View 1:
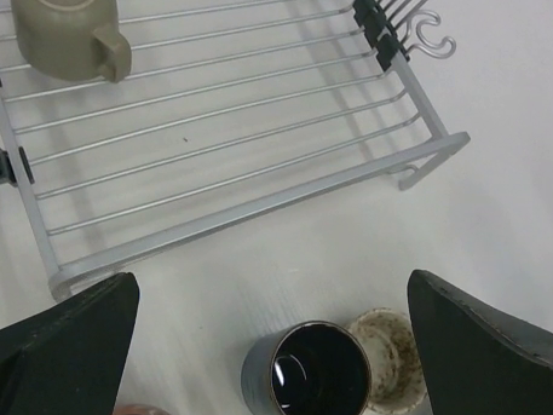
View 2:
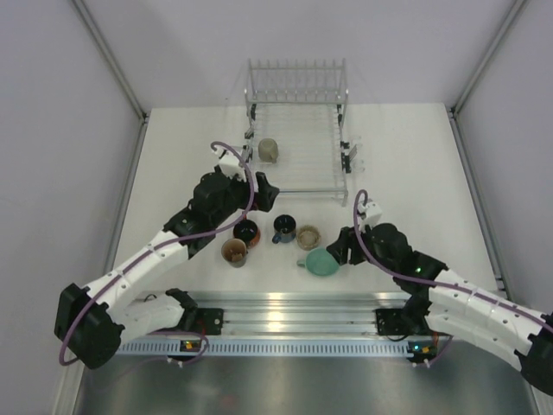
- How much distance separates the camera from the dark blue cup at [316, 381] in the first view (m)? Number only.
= 0.302
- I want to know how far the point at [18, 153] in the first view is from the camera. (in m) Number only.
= 0.265
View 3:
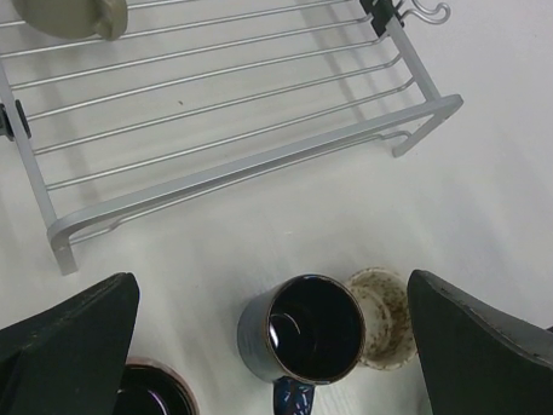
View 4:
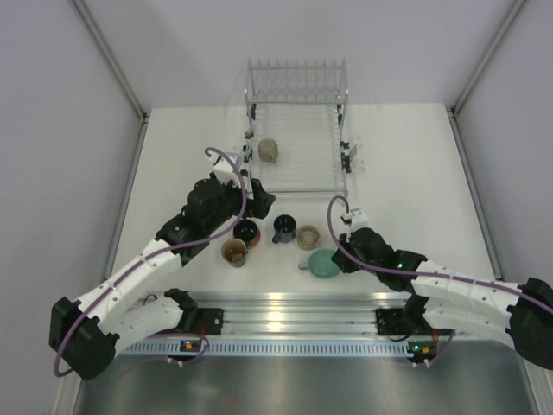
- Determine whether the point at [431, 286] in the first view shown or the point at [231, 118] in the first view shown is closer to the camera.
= point at [431, 286] in the first view shown
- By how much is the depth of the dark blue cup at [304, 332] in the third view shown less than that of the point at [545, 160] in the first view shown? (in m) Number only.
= 0.189
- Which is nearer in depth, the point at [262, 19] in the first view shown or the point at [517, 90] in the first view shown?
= point at [262, 19] in the first view shown
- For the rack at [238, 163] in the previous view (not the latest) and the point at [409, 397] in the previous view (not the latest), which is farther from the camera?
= point at [409, 397] in the previous view (not the latest)
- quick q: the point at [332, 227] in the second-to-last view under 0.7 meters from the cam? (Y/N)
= Y
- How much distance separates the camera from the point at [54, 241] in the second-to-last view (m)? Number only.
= 0.242
